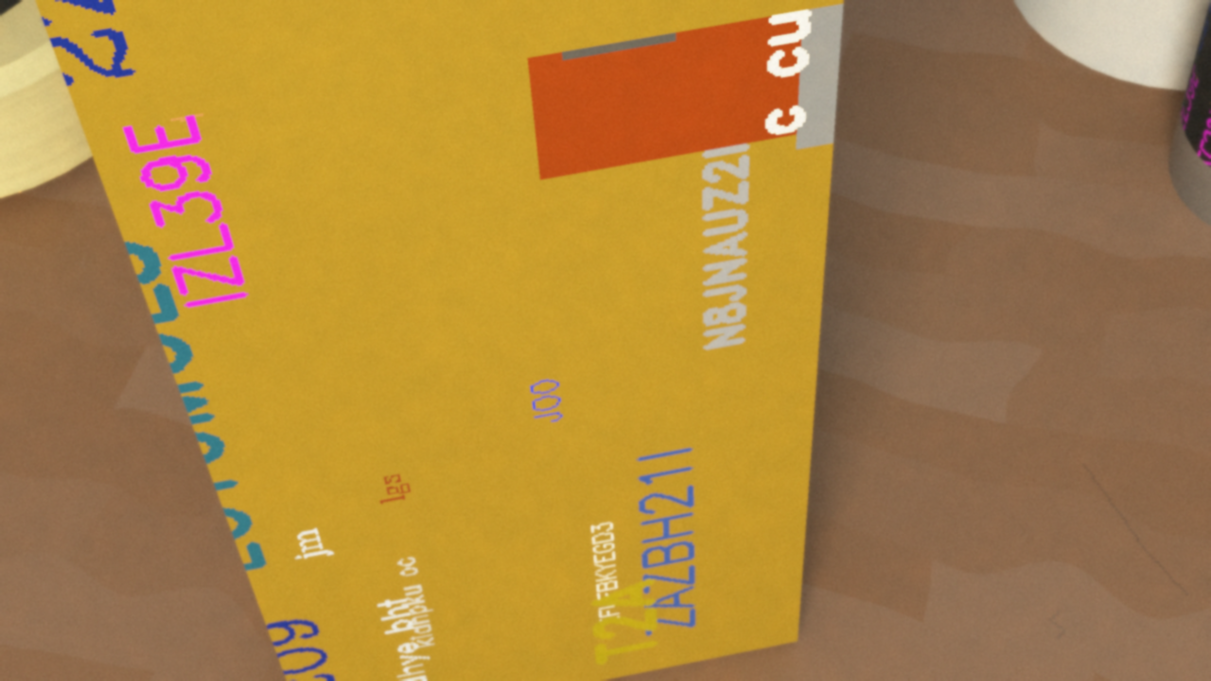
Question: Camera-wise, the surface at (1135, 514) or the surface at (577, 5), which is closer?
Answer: The surface at (577, 5).

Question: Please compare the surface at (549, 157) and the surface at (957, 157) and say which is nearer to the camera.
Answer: The surface at (549, 157).

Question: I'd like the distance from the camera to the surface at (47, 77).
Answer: Roughly 0.402 meters.

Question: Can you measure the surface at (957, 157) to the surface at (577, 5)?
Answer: Roughly 0.217 meters.

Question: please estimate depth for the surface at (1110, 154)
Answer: Roughly 0.416 meters.

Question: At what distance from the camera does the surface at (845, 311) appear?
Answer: Roughly 0.392 meters.

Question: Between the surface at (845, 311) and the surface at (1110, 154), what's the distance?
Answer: Roughly 0.074 meters.

